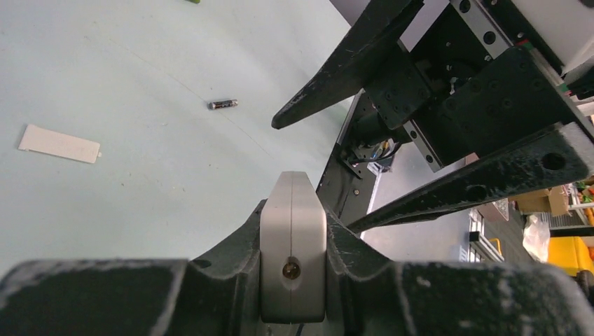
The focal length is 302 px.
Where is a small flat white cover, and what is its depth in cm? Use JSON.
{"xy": [59, 144], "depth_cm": 30.4}
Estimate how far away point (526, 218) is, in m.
3.530
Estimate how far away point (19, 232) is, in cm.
27.2
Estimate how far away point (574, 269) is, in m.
3.031
